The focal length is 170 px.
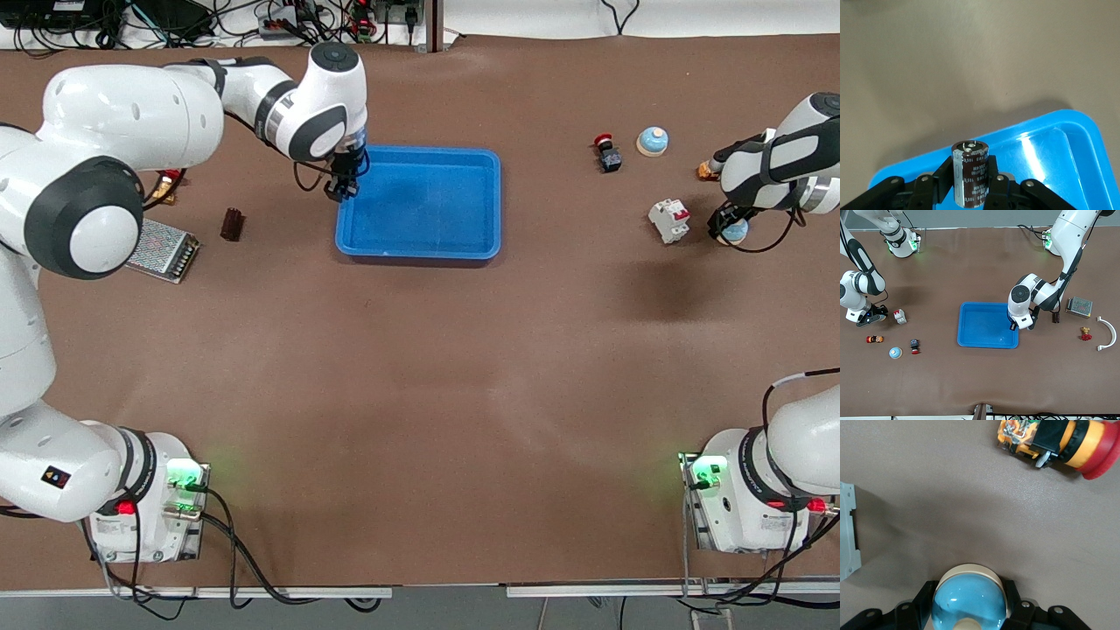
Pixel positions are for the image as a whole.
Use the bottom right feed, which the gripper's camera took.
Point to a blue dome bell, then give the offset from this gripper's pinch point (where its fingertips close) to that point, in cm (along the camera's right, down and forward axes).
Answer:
(970, 602), offset (0.3, -0.5, -4.3)

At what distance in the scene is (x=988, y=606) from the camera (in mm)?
123

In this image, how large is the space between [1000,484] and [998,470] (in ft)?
0.039

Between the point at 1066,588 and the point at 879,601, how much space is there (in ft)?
0.565

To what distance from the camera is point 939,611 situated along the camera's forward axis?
4.84 inches

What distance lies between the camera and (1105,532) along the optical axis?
0.469 feet

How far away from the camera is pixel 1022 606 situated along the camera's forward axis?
109 mm

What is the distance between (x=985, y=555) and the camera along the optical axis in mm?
148

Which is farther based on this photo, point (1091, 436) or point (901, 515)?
point (901, 515)

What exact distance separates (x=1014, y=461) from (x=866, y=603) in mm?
184

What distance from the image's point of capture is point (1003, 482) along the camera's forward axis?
0.450ft

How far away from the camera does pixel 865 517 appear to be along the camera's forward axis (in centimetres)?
14.3

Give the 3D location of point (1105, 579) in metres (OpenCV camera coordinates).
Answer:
(0.112, 0.048, 0.150)

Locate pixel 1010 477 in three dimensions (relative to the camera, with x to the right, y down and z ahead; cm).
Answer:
(2.4, -3.9, 13.6)

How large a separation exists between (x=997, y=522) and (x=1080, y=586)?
9.6 centimetres

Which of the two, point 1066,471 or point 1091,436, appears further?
point 1066,471

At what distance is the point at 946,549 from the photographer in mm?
147

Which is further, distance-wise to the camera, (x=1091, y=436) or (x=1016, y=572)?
(x=1016, y=572)
